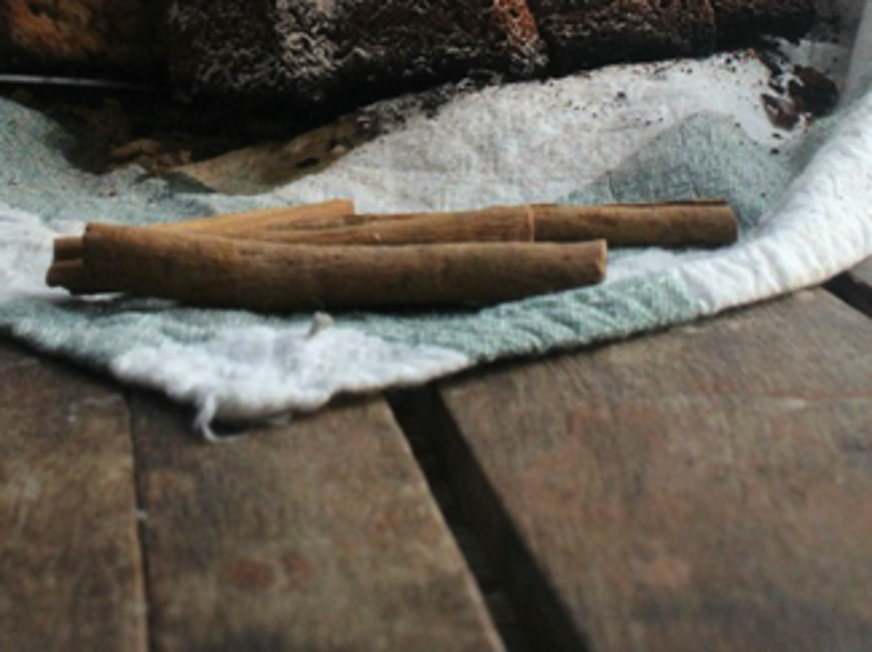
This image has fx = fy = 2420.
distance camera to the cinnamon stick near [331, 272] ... 19in
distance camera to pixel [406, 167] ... 21in
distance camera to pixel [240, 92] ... 23in
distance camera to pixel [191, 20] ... 23in
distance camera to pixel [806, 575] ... 15in
